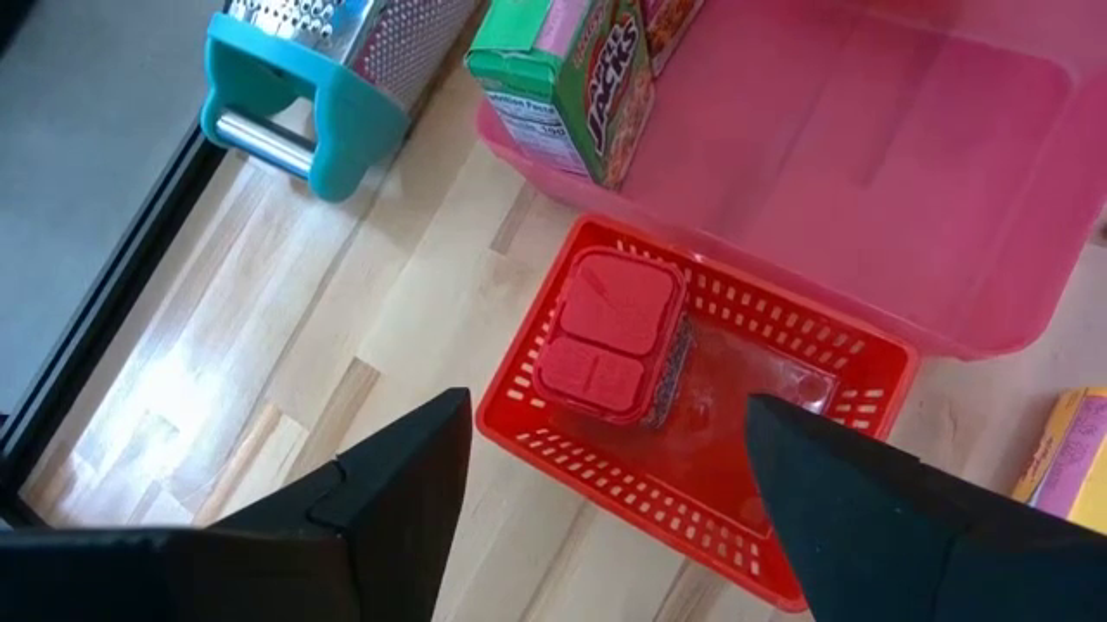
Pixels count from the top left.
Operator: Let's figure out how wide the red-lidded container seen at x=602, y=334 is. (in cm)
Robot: That'd be about 4.7cm.
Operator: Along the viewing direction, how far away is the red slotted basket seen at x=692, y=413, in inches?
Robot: I'd say 11.1in.
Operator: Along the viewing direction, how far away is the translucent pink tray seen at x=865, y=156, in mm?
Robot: That's 290mm.
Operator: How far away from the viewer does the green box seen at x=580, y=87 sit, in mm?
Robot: Approximately 228mm.
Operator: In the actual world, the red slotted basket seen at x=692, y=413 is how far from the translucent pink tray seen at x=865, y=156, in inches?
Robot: 6.4in
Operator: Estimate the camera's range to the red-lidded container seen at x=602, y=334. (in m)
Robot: Estimated at 0.217m.
